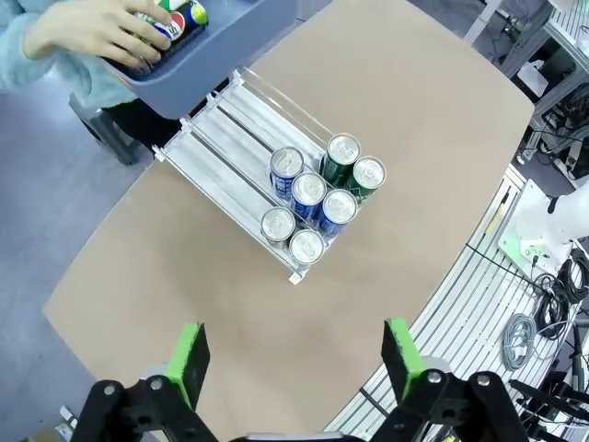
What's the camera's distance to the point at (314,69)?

67.8 centimetres

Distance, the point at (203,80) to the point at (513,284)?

86.9 centimetres

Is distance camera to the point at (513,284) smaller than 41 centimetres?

No

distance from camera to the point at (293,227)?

48.7 centimetres

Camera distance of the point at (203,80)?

36.7 centimetres

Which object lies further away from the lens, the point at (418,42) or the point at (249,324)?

The point at (418,42)

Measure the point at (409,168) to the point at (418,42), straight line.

35.8 centimetres

